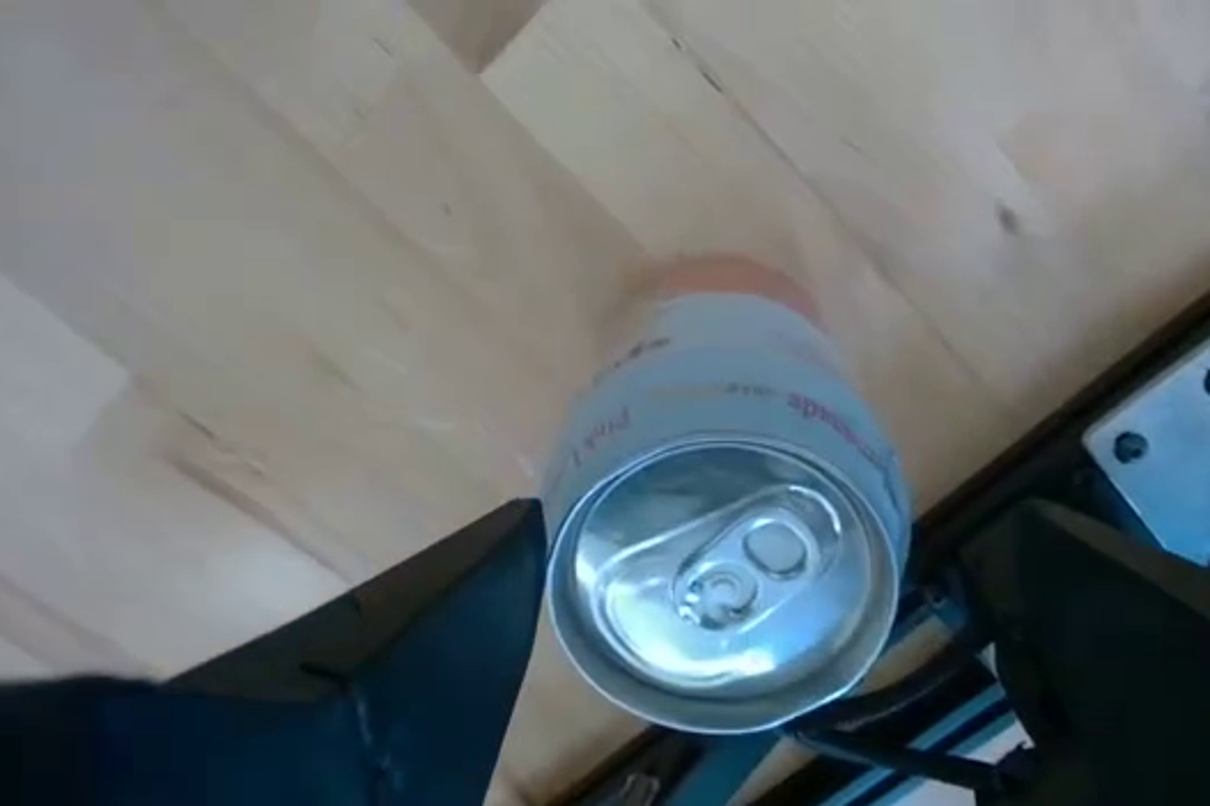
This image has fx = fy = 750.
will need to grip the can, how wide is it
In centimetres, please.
It's about 6.0 cm across.
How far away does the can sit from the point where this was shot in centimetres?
Roughly 12.0 cm from the viewpoint.
